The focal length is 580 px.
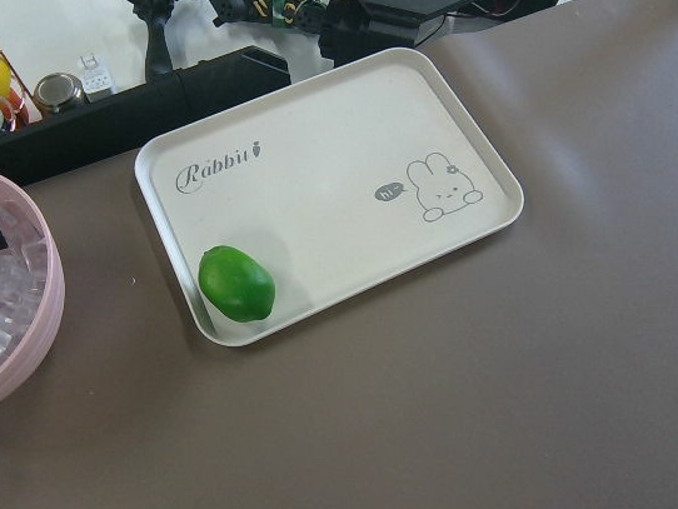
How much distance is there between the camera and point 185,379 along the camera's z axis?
1.493 feet

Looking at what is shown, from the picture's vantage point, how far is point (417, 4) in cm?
61.7

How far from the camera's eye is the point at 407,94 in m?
0.584

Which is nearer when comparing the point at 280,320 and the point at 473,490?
the point at 473,490

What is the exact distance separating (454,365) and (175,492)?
0.765 ft

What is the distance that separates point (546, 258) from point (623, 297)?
0.069m

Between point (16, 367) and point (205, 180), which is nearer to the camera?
point (16, 367)

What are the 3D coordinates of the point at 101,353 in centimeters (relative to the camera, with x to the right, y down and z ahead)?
(-19.2, 8.0, 46.3)

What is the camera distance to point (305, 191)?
53.2 cm

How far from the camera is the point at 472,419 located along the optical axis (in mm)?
446

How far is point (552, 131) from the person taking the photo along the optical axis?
568 millimetres

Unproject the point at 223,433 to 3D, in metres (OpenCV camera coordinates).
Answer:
(-0.088, 0.137, 0.438)

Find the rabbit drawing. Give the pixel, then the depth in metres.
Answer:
(440, 190), 0.536 metres

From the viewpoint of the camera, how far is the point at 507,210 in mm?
527

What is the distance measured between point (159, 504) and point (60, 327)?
0.168 meters

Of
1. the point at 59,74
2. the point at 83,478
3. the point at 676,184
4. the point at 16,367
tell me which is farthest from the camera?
the point at 59,74

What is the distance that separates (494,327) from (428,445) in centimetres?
11.2

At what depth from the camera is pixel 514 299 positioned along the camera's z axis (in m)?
0.491
